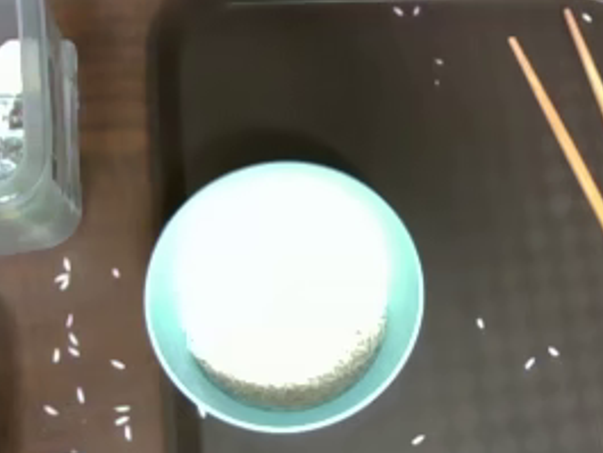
<question>Point (x=174, y=269) is how far from the light-blue cup near (x=283, y=294)? Give it in cm. A rough figure will do. Just the number.</question>
<answer>5</answer>
<question>How far away from the viewer does the light-blue cup near (x=283, y=294) sit? Give it in cm. A rough figure will do. Just the number.</question>
<answer>36</answer>
<question>distance from camera to point (x=488, y=23)? Give it in cm. A rough figure will do. Just the number.</question>
<answer>42</answer>
<question>Guess how far point (x=174, y=269) is from the lens. Give it in cm. A rough figure will do. Just the number.</question>
<answer>34</answer>
<question>Depth reading at point (x=17, y=447)? Give it in cm. A rough figure will do. Just the number.</question>
<answer>36</answer>
<question>how far apart point (x=419, y=76) and point (x=412, y=397)
Give it in cm. A rough figure will do. Just the number.</question>
<answer>18</answer>
<question>Compute the depth of point (x=244, y=258) in camera coordinates. Give it in cm. A rough figure will do. Just the number.</question>
<answer>37</answer>
<question>Find the distance between point (x=572, y=335) and the camera. Give it in cm. A rough figure will do. Just the number.</question>
<answer>37</answer>
